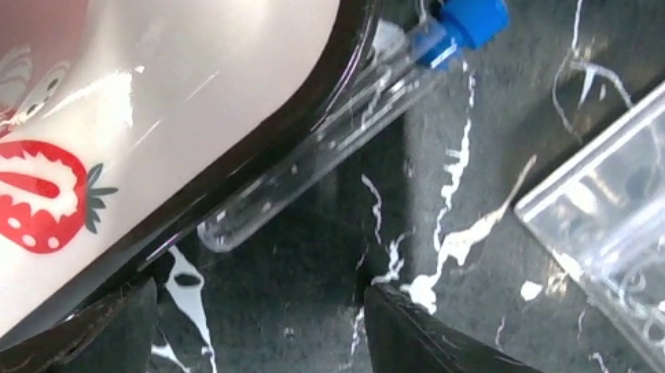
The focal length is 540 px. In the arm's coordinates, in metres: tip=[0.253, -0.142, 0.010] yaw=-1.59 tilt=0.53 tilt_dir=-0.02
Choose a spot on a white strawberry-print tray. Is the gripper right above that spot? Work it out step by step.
White strawberry-print tray: pixel (234, 26)
Spot straight below the gripper: (256, 289)
Offset right in the image ≈ -0.005 m
Offset up in the image ≈ 0.069 m
Image right, in the arm's axes = (cos(yaw), sin(yaw)) = (cos(-1.59), sin(-1.59)) = (-0.019, -1.000)
Image up, in the arm's axes = (-sin(yaw), cos(yaw)) = (1.000, -0.019)
Move = offset right · image right + offset up · image up = -0.005 · (-0.019, -1.000) + 0.069 · (1.000, -0.019) = (0.069, 0.004) m
Target = tip + move = (0.253, -0.142) + (0.069, 0.004) = (0.322, -0.138) m
Length of the move = √(0.069² + 0.004²) = 0.069 m
Lined up (within 0.02 m)? 0.069 ≥ 0.02, so no
